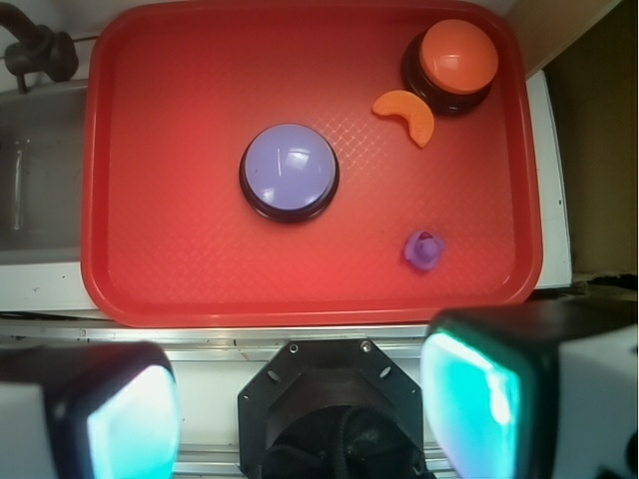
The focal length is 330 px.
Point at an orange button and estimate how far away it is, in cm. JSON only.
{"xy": [457, 54], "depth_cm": 27.4}
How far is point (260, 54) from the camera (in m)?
0.30
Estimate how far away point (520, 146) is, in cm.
30.0
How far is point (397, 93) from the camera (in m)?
0.29
